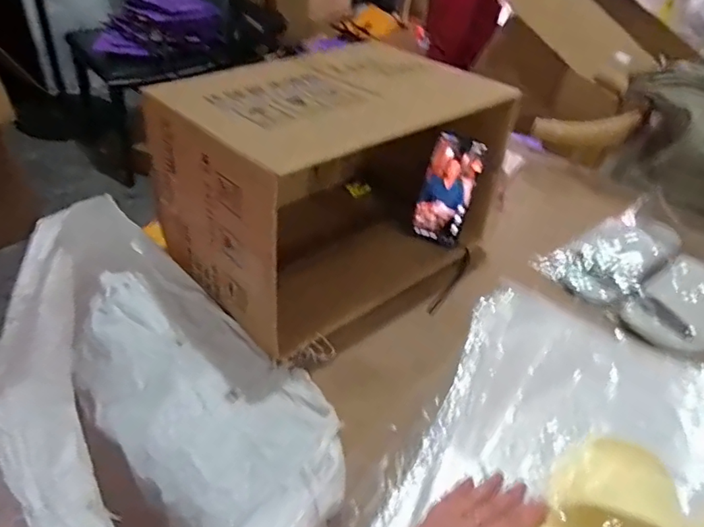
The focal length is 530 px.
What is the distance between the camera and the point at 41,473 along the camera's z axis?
0.467m

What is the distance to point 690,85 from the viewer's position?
3.587 ft

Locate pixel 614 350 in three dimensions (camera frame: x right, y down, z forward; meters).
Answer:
(0.312, 0.104, 0.626)

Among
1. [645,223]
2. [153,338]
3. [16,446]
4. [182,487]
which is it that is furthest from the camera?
[645,223]

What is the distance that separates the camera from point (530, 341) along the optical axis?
61.2 centimetres

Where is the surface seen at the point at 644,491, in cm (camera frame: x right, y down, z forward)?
(26.5, 20.7, 47.7)

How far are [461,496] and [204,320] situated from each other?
1.179 ft

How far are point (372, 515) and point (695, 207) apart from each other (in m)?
0.951

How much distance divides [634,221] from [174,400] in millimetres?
755

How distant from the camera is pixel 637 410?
1.900 ft

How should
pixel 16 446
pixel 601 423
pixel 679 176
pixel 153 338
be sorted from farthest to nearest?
pixel 679 176 → pixel 153 338 → pixel 601 423 → pixel 16 446

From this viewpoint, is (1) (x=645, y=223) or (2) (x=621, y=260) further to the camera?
(1) (x=645, y=223)

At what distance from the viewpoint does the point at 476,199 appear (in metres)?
0.775

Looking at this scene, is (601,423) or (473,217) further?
(473,217)

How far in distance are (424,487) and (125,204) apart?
1849 mm

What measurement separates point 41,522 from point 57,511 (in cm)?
2.8

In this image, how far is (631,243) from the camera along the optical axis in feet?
2.607

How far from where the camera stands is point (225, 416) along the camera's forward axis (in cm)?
55.7

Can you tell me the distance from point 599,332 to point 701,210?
1.979 ft

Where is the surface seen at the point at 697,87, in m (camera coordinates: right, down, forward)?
(0.711, -0.363, 1.080)

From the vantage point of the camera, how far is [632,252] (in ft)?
2.580

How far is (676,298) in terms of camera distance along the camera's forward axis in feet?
2.432

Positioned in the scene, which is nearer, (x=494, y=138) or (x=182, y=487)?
(x=182, y=487)
